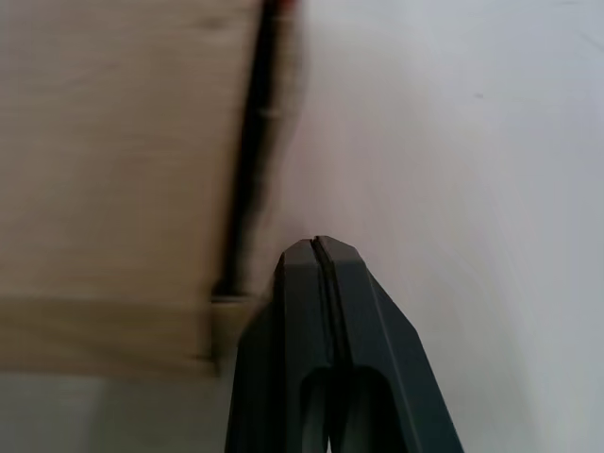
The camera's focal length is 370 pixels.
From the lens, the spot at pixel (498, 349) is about 4 inches away.
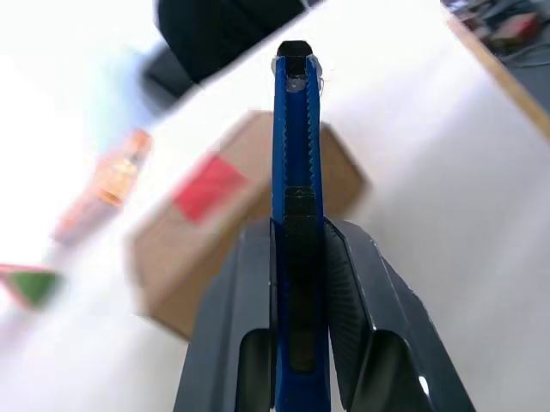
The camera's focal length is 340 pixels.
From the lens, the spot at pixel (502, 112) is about 9 inches away.
